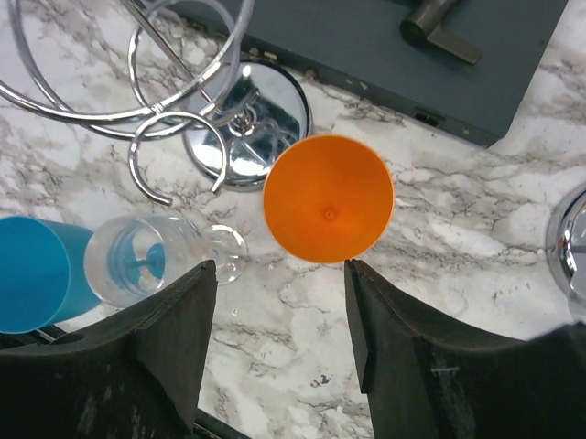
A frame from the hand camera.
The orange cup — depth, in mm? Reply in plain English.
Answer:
The camera sees the orange cup at a depth of 320 millimeters.
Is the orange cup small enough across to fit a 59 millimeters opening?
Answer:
No
